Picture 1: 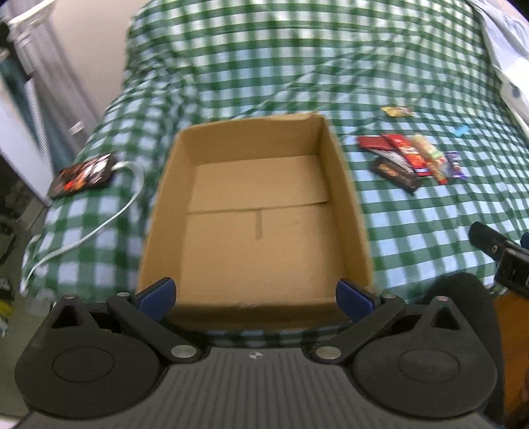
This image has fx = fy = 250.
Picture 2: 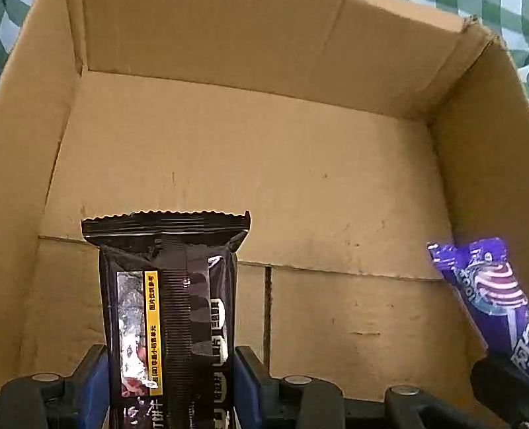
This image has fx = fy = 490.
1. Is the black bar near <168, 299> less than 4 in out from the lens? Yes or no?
No
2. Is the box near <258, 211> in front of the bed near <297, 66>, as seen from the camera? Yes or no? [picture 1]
Yes
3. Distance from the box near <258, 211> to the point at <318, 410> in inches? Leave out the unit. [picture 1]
15.8
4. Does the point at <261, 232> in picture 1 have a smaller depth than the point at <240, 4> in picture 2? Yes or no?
No
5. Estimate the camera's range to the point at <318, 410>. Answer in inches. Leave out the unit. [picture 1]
1.5
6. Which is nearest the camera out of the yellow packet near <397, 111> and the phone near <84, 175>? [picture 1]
phone
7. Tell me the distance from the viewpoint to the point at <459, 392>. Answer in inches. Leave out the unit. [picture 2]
10.8
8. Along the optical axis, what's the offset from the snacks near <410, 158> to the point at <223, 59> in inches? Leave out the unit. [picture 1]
4.3
